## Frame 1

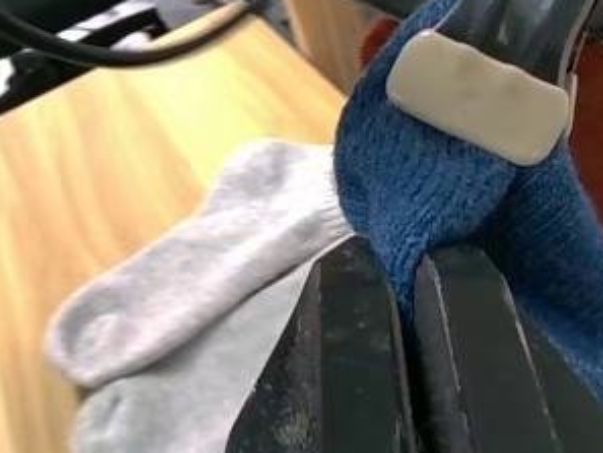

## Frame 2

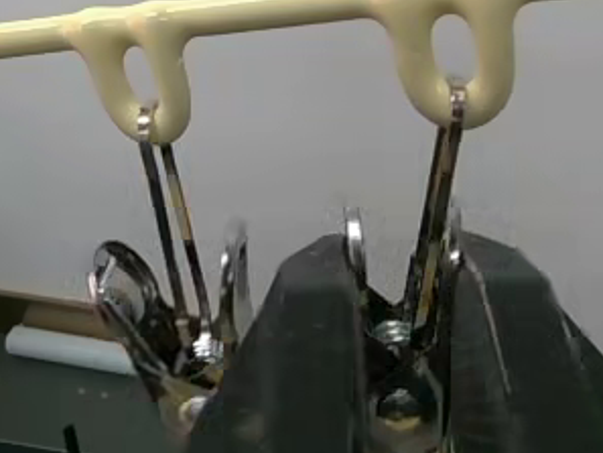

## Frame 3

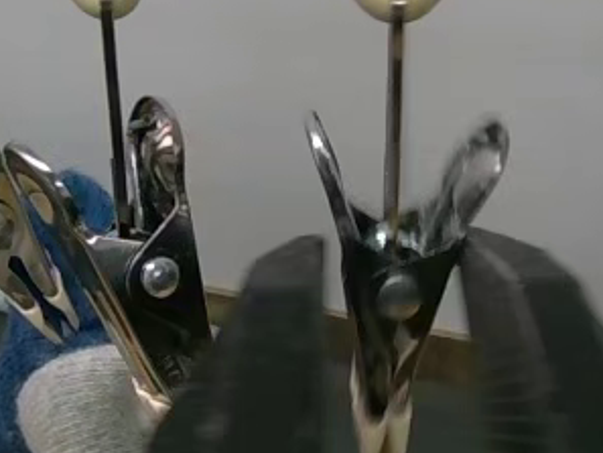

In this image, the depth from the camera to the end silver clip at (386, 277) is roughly 10.7 centimeters.
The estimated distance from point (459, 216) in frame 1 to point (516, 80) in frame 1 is 1.7 centimeters.
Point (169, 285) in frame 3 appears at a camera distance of 10.8 centimeters.
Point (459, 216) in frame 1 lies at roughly 9.1 centimeters from the camera.
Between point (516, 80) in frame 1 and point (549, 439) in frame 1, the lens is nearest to point (549, 439) in frame 1.
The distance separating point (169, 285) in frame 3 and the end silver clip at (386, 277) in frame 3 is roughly 2.9 centimeters.
